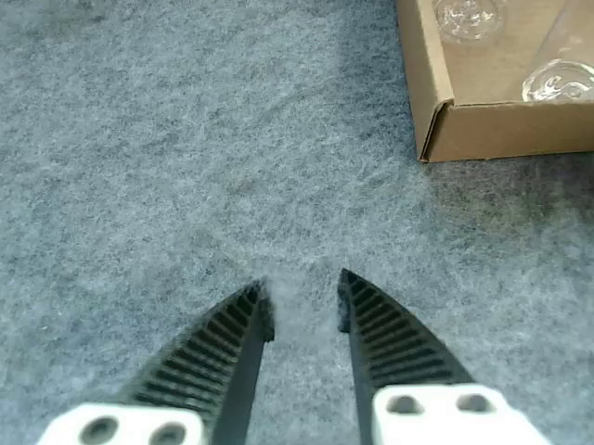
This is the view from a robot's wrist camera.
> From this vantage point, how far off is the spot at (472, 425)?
Maybe 6.9cm.
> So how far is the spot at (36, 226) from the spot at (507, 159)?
Straight line: 20.4cm.
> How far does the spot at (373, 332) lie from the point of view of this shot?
10.1cm, roughly.
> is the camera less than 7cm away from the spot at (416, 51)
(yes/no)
no
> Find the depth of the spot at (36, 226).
Maybe 18.6cm.
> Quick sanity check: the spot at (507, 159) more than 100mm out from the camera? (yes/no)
yes
